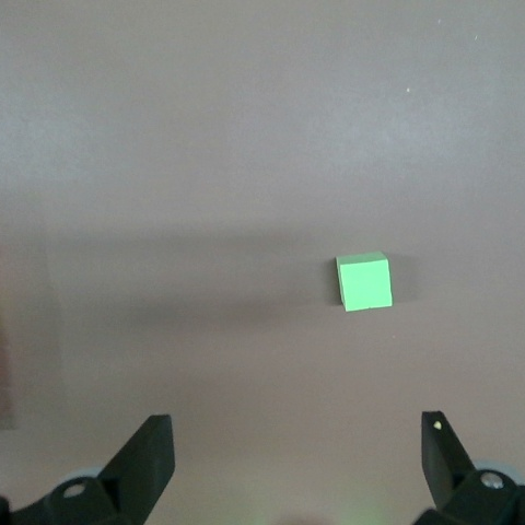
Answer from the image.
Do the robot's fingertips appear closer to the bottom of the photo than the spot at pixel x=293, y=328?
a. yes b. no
a.
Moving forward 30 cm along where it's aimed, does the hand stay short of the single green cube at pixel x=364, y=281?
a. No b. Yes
b.
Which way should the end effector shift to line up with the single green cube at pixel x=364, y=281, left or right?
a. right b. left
a.
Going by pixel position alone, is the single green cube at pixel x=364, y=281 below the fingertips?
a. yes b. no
b.
